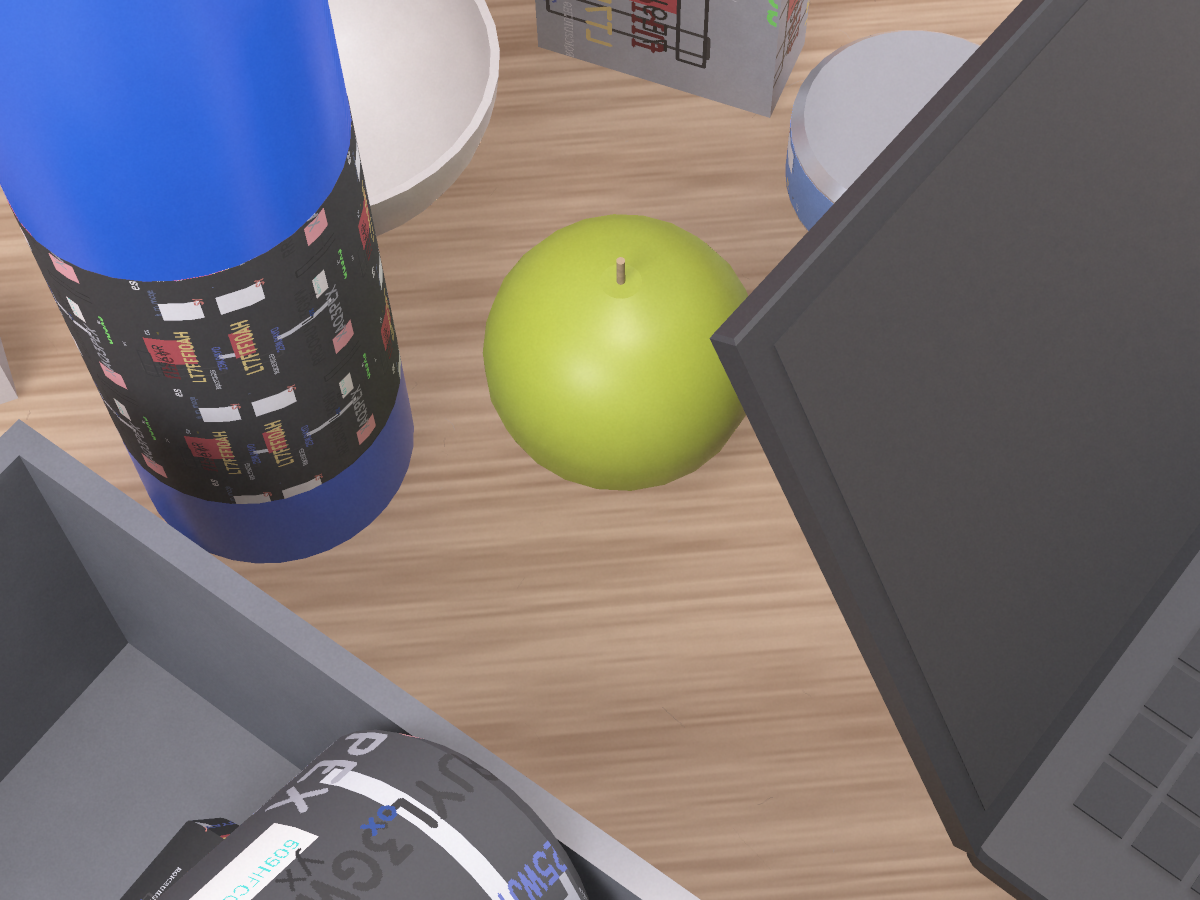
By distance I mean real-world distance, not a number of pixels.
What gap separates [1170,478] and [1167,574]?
1.27 inches

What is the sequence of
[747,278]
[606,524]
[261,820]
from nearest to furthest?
[261,820], [606,524], [747,278]

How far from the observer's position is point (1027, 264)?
1.560 feet

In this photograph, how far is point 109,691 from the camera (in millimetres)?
568

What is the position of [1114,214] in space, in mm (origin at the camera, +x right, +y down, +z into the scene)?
(134, -61, 496)

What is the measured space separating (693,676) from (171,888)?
0.669ft

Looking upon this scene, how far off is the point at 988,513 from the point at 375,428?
18.2cm

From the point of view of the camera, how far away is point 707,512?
1.960ft

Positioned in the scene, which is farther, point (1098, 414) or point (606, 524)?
point (606, 524)

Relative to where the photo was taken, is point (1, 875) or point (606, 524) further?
point (606, 524)

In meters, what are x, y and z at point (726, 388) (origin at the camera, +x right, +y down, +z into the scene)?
(0.037, -0.018, 0.554)

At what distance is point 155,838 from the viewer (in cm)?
54.6

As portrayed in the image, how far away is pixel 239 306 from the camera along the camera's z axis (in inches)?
18.55

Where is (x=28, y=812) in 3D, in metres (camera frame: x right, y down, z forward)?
(-0.165, 0.105, 0.550)

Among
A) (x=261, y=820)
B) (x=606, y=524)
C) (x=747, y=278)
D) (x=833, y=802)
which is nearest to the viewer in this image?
(x=261, y=820)

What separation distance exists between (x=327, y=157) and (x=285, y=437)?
0.327 ft

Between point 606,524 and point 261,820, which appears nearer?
point 261,820

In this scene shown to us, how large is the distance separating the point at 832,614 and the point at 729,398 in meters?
0.077

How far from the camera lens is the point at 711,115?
2.213 feet

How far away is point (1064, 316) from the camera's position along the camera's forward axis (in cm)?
49.2

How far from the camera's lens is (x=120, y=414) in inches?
20.99

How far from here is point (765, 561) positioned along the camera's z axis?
589 mm

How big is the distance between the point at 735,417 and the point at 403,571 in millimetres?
114
